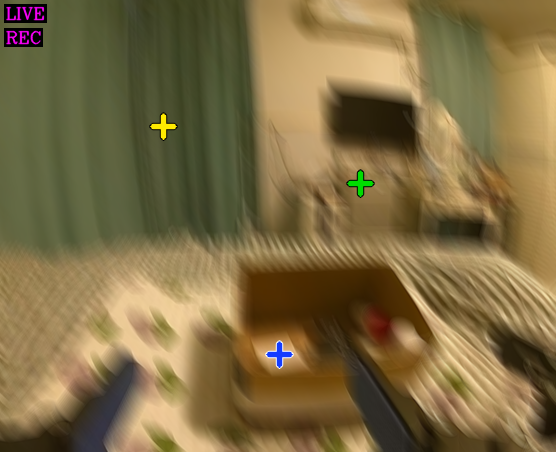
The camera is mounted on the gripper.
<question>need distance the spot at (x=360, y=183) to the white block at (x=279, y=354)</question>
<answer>It comes to 177.1 centimeters.</answer>
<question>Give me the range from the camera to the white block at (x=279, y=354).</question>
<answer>Depth: 37.3 centimeters.</answer>
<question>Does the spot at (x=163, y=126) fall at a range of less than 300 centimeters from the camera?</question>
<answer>yes</answer>
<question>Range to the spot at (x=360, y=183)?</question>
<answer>Around 199.0 centimeters.</answer>
